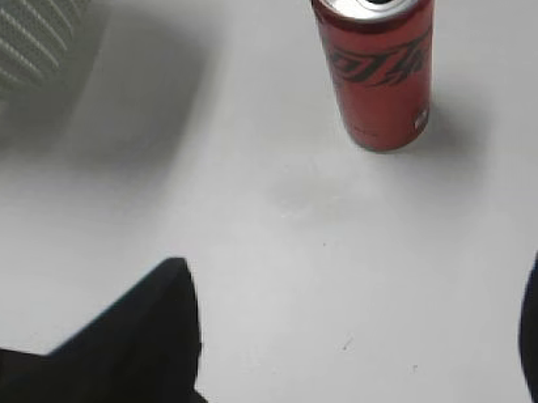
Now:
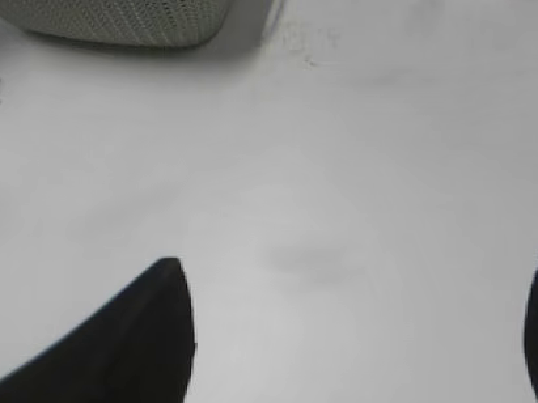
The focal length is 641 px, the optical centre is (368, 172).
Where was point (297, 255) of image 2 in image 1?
[300, 188]
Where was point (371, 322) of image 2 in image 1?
[378, 255]
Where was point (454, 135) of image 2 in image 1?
[461, 50]
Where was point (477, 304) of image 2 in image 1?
[486, 232]
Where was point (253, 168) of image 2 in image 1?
[247, 95]
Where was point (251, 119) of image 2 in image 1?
[242, 41]
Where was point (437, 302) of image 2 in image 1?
[446, 232]
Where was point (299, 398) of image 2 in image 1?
[309, 333]
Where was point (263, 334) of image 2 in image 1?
[270, 270]
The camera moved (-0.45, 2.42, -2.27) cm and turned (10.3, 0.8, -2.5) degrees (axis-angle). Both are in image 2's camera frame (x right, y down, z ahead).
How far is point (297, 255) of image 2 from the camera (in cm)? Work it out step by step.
Same point in image 1: (300, 188)
Lens distortion: small
With the camera's turn undone = (300, 188) rotated by (-10.3, -0.8, 2.5) degrees = (286, 302)
Parallax in y = 302 - 255 = 47 px
Pixels from centre = 302 - 172 = 130 px
Depth = (focal length * move down - pixels from centre * move ahead) / parallax = (641 * 2.42 - 130 * (-2.27)) / 47 = (1551.22 - (-295.1)) / 47 = 1846.32 / 47 = 39.3 cm
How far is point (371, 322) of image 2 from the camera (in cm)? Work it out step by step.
Same point in image 1: (378, 255)
Lens distortion: small
With the camera's turn undone = (378, 255) rotated by (-10.3, -0.8, 2.5) degrees = (363, 376)
Parallax in y = 376 - 322 = 54 px
Pixels from centre = 376 - 172 = 204 px
Depth = (focal length * move down - pixels from centre * move ahead) / parallax = (641 * 2.42 - 204 * (-2.27)) / 54 = (1551.22 - (-463.08)) / 54 = 2014.3 / 54 = 37.3 cm
